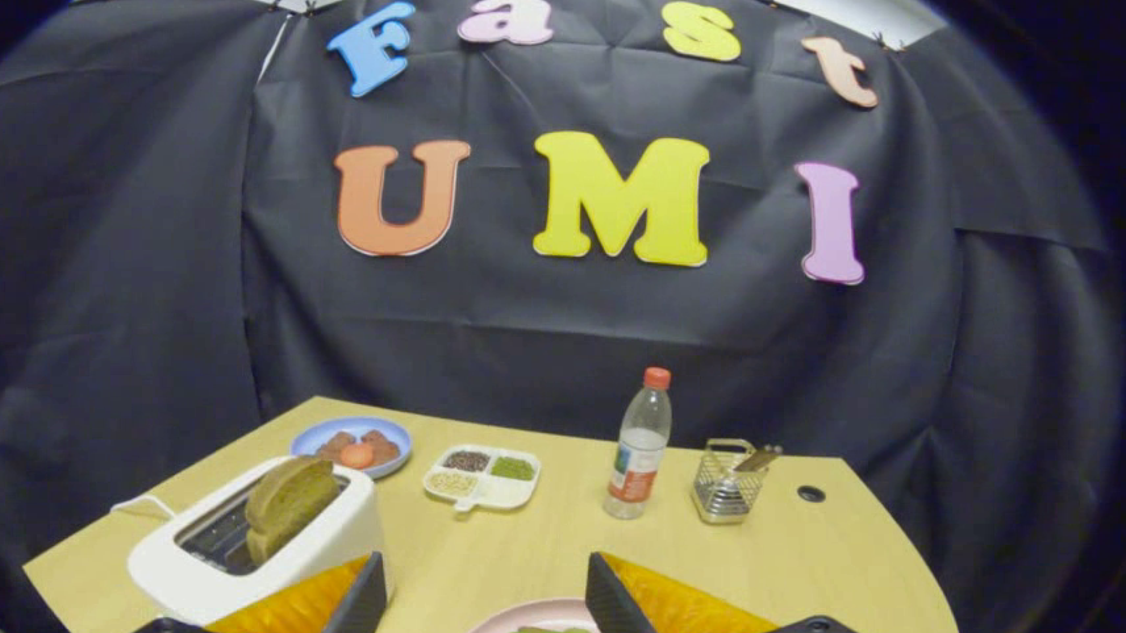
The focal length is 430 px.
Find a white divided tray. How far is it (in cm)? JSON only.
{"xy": [480, 488], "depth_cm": 57.3}
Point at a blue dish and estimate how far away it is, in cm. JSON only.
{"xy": [363, 423], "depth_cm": 73.2}
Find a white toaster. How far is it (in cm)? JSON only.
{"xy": [194, 567], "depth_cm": 18.7}
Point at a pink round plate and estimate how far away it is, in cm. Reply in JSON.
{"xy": [550, 613], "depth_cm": 33.7}
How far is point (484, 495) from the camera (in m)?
0.559
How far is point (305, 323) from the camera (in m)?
0.929
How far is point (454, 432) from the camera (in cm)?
76.6
